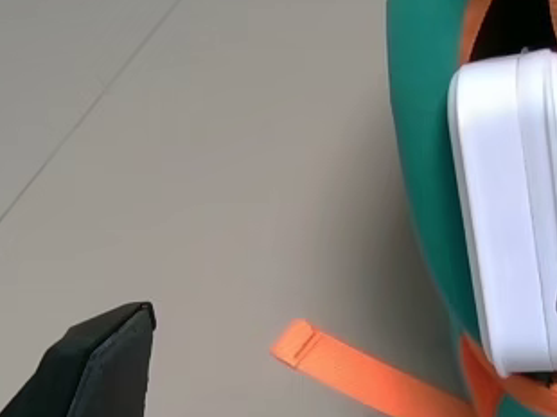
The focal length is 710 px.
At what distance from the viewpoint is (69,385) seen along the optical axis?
0.10 m

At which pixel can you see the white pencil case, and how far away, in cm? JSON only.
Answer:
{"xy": [523, 209], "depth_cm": 17.8}

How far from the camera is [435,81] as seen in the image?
0.19 meters

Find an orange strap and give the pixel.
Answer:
[371, 387]

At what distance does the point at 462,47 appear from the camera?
18.7cm

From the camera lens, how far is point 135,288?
0.43m

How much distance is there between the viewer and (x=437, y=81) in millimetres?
191
